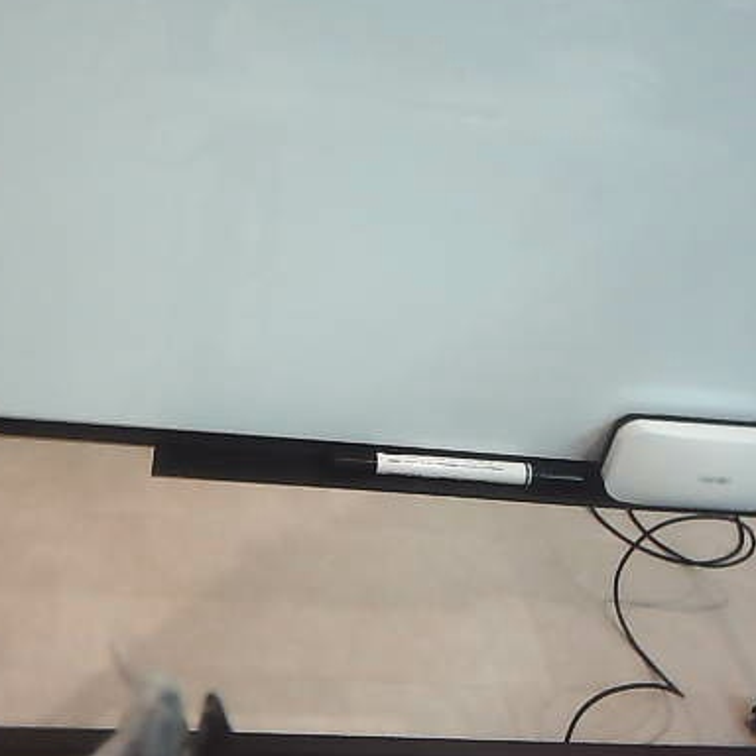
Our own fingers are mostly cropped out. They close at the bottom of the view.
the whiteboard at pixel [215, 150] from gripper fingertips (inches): 17
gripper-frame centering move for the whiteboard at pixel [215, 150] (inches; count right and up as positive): [-1, -2]
